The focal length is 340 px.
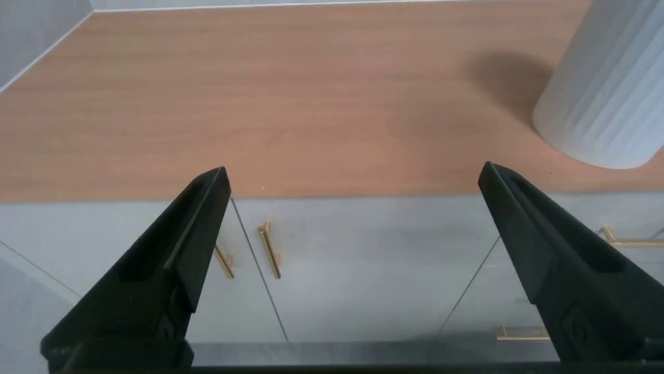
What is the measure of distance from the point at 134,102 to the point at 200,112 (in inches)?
4.97

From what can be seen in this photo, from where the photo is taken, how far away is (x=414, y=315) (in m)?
0.871

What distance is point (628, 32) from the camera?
35.1 cm

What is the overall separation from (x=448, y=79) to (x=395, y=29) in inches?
9.02

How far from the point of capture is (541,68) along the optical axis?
2.079ft

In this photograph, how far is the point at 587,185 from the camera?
1.414 ft

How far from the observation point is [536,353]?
105.7cm

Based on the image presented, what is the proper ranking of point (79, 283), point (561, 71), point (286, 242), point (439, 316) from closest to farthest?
point (561, 71) < point (286, 242) < point (79, 283) < point (439, 316)

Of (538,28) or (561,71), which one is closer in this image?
(561,71)

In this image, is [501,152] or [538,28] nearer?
[501,152]

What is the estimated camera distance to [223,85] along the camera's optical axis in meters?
0.589

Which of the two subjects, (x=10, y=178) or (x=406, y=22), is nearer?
(x=10, y=178)

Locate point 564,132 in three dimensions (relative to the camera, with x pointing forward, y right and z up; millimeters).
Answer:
(451, 315, 82)

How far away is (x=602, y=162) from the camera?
437 mm

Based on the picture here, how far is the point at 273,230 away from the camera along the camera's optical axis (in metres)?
0.522

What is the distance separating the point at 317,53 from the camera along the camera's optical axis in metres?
0.670

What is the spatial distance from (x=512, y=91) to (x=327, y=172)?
0.377 m

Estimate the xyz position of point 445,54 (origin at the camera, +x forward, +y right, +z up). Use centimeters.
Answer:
(67.2, 22.7, 27.7)

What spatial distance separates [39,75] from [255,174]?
532mm

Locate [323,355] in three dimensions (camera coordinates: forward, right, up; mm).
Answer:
(1085, -31, -528)

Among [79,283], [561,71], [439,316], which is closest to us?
[561,71]

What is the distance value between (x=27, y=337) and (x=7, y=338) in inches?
1.67

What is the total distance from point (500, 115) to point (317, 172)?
1.026ft
